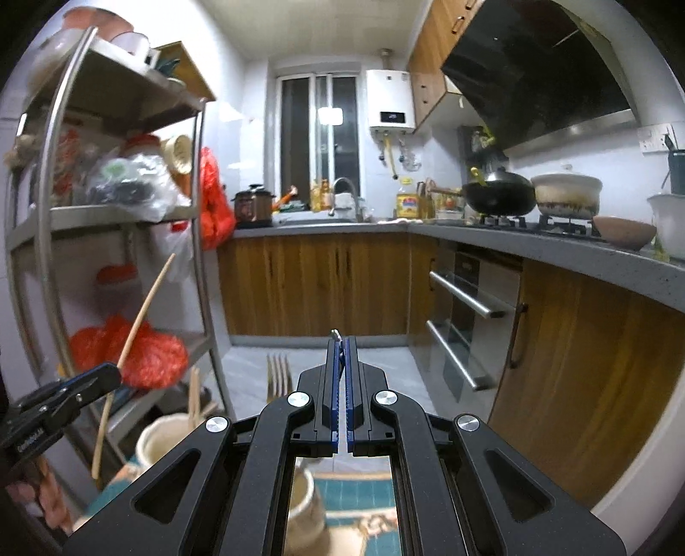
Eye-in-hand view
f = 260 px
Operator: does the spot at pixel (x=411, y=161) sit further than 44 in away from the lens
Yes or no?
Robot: yes
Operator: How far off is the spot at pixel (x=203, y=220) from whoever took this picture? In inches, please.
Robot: 47.4 in
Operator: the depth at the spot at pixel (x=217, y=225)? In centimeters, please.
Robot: 127.7 cm
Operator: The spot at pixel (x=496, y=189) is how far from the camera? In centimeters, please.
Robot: 81.8 cm
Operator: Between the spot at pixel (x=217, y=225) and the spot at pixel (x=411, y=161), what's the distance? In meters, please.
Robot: 1.493 m
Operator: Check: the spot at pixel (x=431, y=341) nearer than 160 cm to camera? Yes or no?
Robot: yes
